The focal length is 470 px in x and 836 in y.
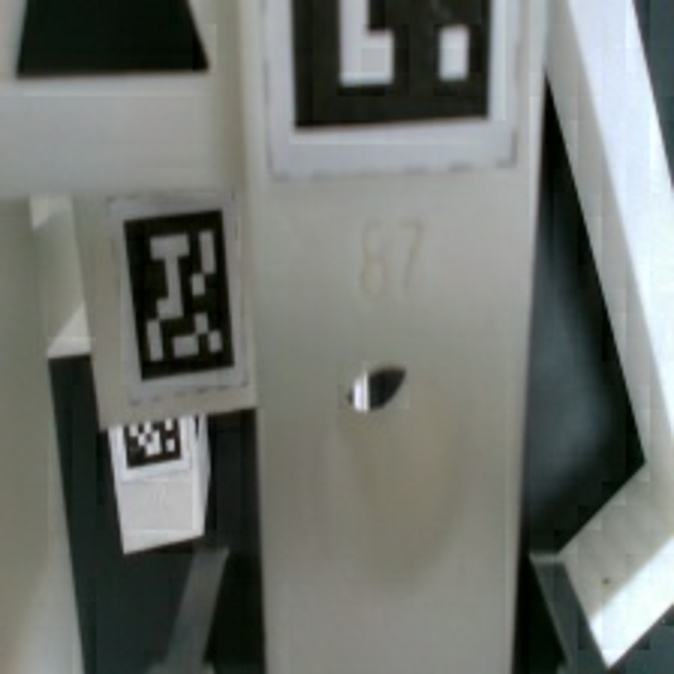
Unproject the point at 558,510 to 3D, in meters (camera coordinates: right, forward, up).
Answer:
(0.109, 0.241, -0.051)

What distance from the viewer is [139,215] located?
0.093m

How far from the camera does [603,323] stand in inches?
8.87

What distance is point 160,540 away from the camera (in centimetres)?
18.7

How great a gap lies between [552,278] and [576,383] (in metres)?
0.034

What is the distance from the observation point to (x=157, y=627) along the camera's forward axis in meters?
0.230

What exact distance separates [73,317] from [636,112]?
0.191 meters

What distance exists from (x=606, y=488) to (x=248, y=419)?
0.179 m

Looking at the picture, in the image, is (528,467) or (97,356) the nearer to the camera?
(97,356)

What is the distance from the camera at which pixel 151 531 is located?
18.6 centimetres

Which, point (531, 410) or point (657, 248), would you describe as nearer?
point (657, 248)

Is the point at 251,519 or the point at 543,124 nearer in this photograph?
the point at 543,124

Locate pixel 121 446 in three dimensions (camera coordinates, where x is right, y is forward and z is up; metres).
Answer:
(-0.082, 0.179, -0.024)

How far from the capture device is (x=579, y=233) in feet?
0.708

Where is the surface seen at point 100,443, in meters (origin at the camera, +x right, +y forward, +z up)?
(-0.107, 0.211, -0.028)

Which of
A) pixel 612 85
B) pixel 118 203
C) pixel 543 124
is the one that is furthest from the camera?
pixel 543 124

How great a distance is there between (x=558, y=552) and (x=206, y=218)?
0.717 ft

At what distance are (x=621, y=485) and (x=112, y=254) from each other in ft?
0.798

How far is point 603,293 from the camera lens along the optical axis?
222mm

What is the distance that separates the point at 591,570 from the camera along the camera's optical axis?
228mm

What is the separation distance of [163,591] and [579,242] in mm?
213

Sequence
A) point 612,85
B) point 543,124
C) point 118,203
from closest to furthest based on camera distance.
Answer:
point 118,203 → point 612,85 → point 543,124

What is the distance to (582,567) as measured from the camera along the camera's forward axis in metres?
0.232
